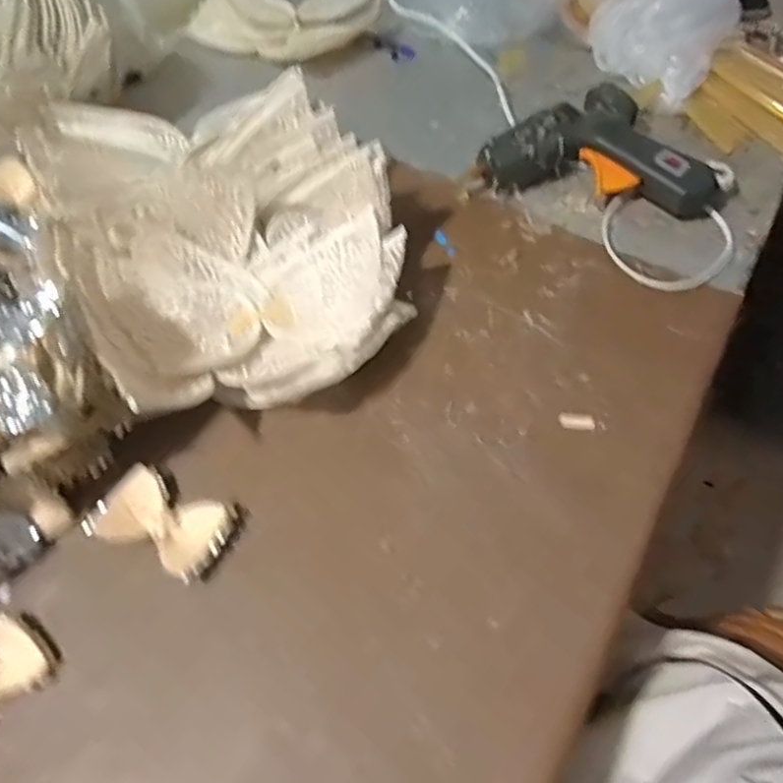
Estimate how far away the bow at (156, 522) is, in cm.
42.2
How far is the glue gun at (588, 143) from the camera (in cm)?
57.3
